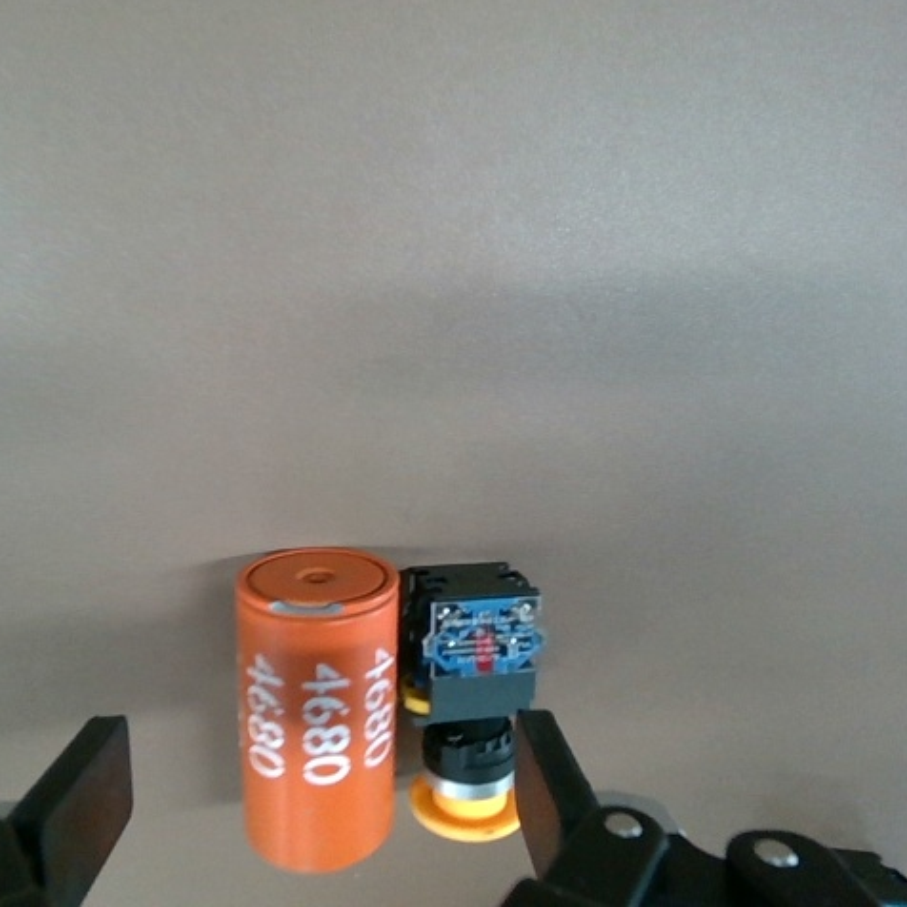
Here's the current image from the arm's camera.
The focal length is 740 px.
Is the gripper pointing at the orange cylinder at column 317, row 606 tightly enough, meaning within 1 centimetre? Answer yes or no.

no

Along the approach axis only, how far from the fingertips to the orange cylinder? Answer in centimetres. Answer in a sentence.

Depth-wise, along the approach, the orange cylinder lies in front of the fingers by 3.2 centimetres.

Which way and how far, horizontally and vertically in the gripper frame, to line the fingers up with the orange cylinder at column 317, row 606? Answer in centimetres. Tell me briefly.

Go 0.4 centimetres left and 2.0 centimetres up.

